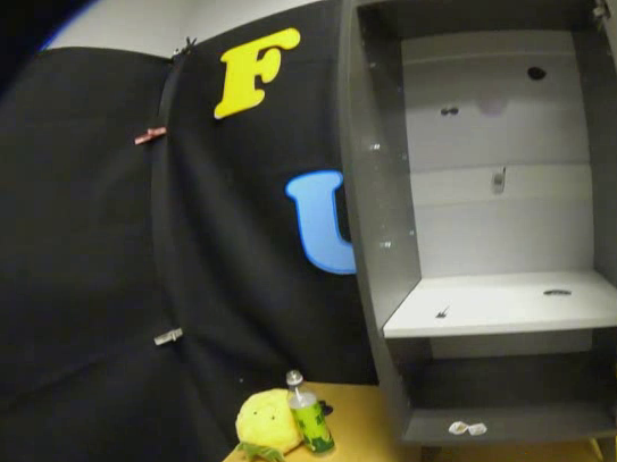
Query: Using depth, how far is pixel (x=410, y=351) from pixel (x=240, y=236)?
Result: Approximately 22.3 inches.
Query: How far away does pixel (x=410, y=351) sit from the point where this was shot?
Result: Approximately 22.0 inches.
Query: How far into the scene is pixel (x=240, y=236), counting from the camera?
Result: Approximately 37.7 inches.
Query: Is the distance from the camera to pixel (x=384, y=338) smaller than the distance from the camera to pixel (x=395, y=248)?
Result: Yes.
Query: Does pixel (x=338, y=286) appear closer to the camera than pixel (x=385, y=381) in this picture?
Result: No.
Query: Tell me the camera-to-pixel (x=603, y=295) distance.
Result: Approximately 15.4 inches.
